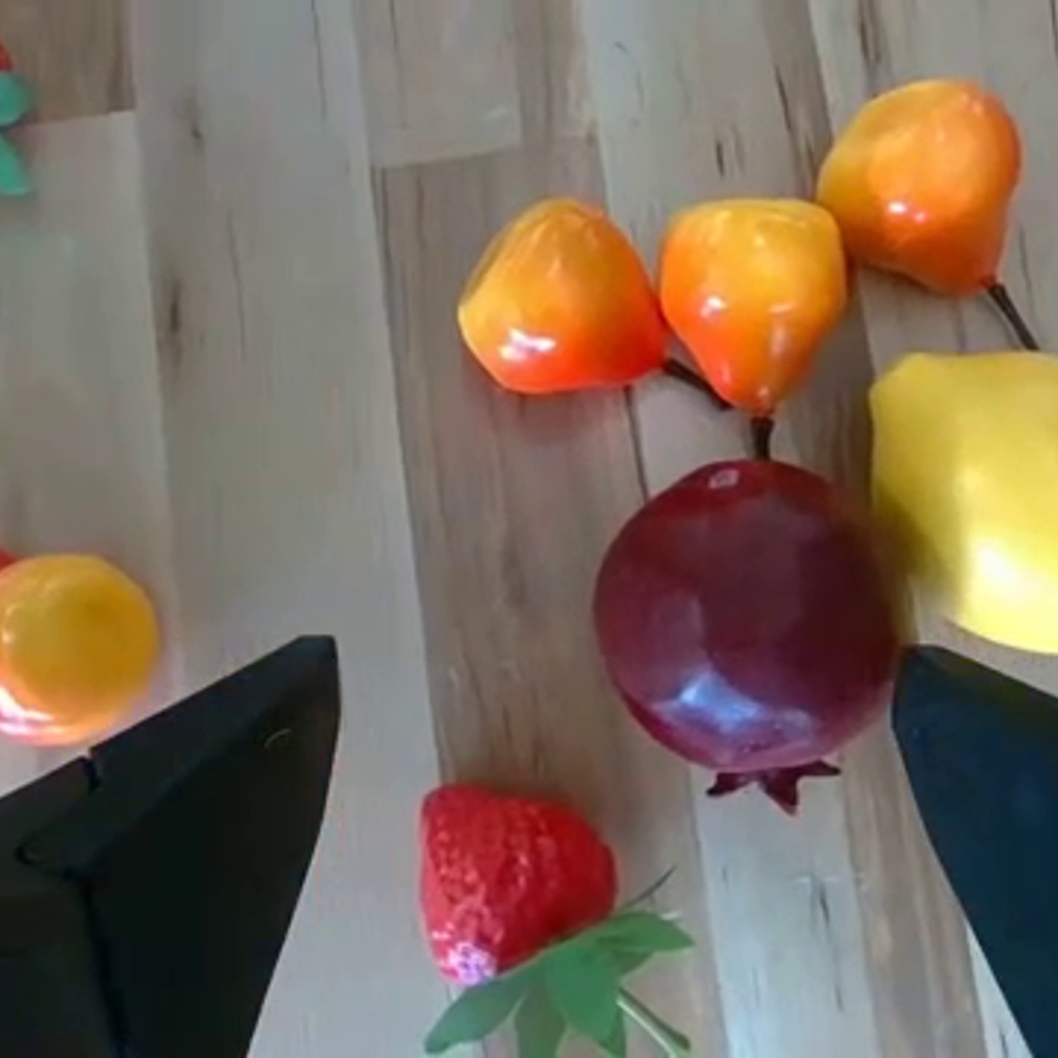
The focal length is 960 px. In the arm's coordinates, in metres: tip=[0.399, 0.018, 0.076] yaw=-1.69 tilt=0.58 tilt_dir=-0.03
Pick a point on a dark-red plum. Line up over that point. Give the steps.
Dark-red plum: at (745, 615)
Spot straight below the gripper: (620, 713)
Gap right in the picture ≈ 0.018 m
Gap up in the picture ≈ 0.012 m
Picture right, in the arm's axes = (cos(yaw), sin(yaw)) = (cos(-1.69), sin(-1.69)) = (-0.119, -0.993)
Picture up, in the arm's axes = (-sin(yaw), cos(yaw)) = (0.993, -0.119)
Move = gap right × picture right + gap up × picture up = 0.018 × (-0.119, -0.993) + 0.012 × (0.993, -0.119) = (0.010, -0.019) m
New position = tip + move = (0.399, 0.018) + (0.010, -0.019) = (0.409, -0.001) m
Distance to move = √(0.010² + (-0.019)²) = 0.021 m
Lined up to begin with (within 0.02 m)? 0.021 ≥ 0.02, so no
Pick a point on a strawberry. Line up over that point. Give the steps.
Strawberry: at (509, 880)
Spot straight below the gripper: (620, 713)
Gap right in the picture ≈ -0.017 m
Gap up in the picture ≈ -0.025 m
Picture right, in the arm's axes = (cos(yaw), sin(yaw)) = (cos(-1.69), sin(-1.69)) = (-0.119, -0.993)
Picture up, in the arm's axes = (-sin(yaw), cos(yaw)) = (0.993, -0.119)
Move = gap right × picture right + gap up × picture up = -0.017 × (-0.119, -0.993) + (-0.025) × (0.993, -0.119) = (-0.023, 0.020) m
New position = tip + move = (0.399, 0.018) + (-0.023, 0.020) = (0.376, 0.038) m
Distance to move = √((-0.023)² + 0.020²) = 0.030 m
Lined up to begin with (within 0.02 m)? 0.030 ≥ 0.02, so no
